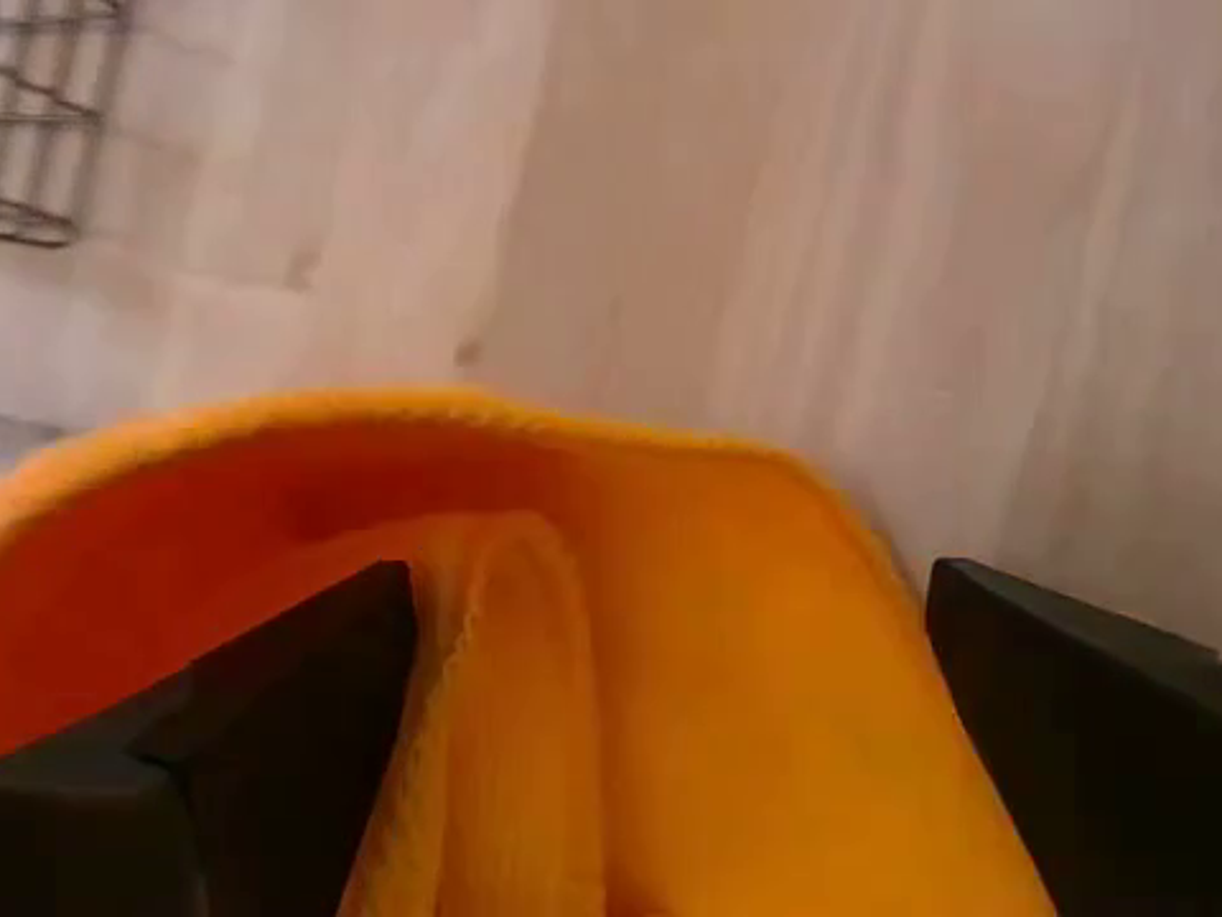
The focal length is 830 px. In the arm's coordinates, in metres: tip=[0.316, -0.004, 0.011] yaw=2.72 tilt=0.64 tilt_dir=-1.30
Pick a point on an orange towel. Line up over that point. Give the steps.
Orange towel: pixel (683, 750)
Going straight down, the gripper lands at: (710, 605)
Error right in the image ~ -0.006 m
Error up in the image ~ -0.023 m
Image right, in the arm's axes = (cos(yaw), sin(yaw)) = (cos(2.72), sin(2.72)) = (-0.912, 0.409)
Image up, in the arm's axes = (-sin(yaw), cos(yaw)) = (-0.409, -0.912)
Move = error right * image right + error up * image up = -0.006 * (-0.912, 0.409) + (-0.023) * (-0.409, -0.912) = (0.015, 0.019) m
Goal = tip + move = (0.316, -0.004) + (0.015, 0.019) = (0.331, 0.015) m
Length of the move = sqrt(0.015**2 + 0.019**2) = 0.024 m
Lined up before the move (within 0.02 m)? 0.024 >= 0.02, so no
